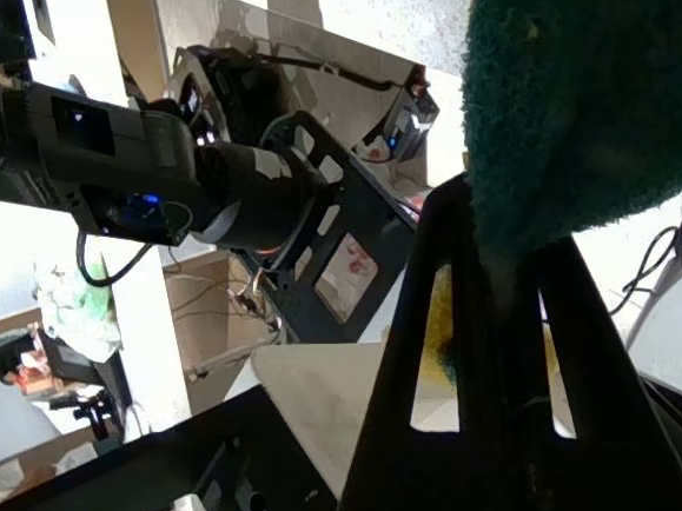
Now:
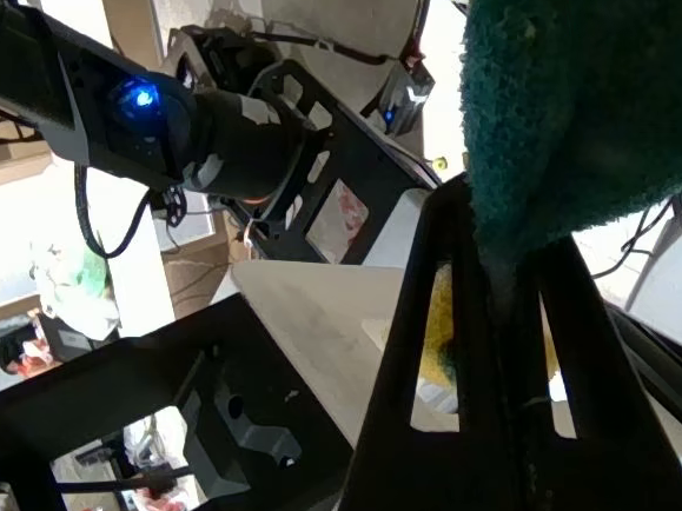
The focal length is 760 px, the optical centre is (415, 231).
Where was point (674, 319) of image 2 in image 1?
[674, 358]
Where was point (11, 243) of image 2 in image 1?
[12, 256]
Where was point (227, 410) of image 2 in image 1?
[249, 507]
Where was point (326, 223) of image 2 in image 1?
[335, 275]
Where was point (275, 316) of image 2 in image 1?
[294, 409]
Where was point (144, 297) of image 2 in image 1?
[147, 322]
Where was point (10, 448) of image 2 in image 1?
out of view
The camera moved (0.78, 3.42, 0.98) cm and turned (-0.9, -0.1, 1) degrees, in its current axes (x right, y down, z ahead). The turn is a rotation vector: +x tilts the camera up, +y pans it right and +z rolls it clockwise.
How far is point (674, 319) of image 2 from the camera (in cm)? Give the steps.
Match in image 1: (674, 358)
Lens distortion: small
With the camera's turn undone = (674, 358) rotated by (0.9, 0.1, -1) degrees = (677, 341)
Parallax in y = 341 − 319 = 22 px
Pixels from centre = 341 − 231 = 110 px
Depth = (focal length × move down − pixels from centre × move ahead) ÷ parallax = (760 × 3.42 − 110 × 0.98) ÷ 22 = (2599.2 − 107.8) ÷ 22 = 2491.4 ÷ 22 = 113.2 cm
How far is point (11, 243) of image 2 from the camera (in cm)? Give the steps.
Match in image 1: (12, 256)
Lens distortion: small
With the camera's turn undone = (12, 256) rotated by (0.9, 0.1, -1) degrees = (14, 251)
Parallax in y = 251 − 243 = 8 px, too small to triangulate
Estimated depth ≈ 309.9 cm
